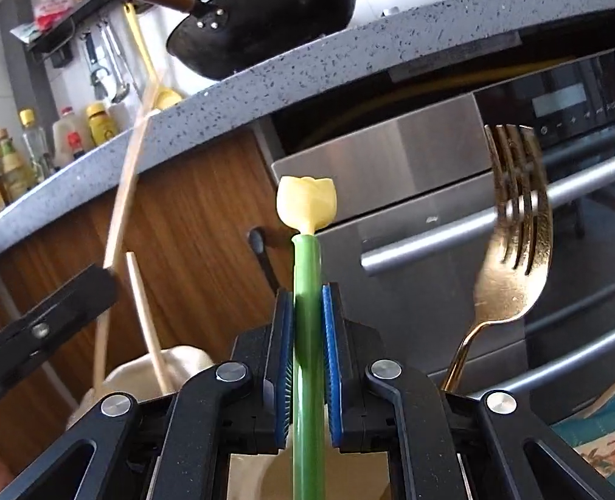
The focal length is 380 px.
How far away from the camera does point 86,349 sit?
0.46 meters

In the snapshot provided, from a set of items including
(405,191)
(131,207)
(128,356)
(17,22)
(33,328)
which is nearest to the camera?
(33,328)

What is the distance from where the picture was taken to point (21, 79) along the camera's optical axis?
778 mm

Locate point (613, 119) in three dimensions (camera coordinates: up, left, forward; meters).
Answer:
(0.126, -0.326, 0.280)

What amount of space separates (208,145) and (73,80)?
0.87 meters

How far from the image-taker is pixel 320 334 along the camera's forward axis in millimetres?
118

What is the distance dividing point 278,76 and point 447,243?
19.9 centimetres

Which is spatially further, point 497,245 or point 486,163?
point 486,163

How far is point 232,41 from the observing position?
0.48m

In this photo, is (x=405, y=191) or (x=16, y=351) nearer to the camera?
(x=16, y=351)

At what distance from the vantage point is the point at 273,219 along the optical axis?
355 millimetres

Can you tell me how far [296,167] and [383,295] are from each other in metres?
0.15

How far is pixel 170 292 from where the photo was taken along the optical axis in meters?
0.40

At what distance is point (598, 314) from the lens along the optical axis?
0.37 meters

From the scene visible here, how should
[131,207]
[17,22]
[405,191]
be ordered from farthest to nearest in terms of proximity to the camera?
[17,22], [131,207], [405,191]

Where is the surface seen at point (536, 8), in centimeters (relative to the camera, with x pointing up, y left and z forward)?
(20.5, -20.4, 23.2)

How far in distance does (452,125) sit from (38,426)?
0.68 m

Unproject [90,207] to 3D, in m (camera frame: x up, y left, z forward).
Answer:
(0.042, 0.244, 0.370)

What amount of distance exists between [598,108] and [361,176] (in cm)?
26.8

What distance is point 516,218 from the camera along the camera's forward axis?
100 millimetres

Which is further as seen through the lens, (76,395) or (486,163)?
(76,395)

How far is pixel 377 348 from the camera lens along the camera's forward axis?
9.5 centimetres

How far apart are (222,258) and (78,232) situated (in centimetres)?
18.7
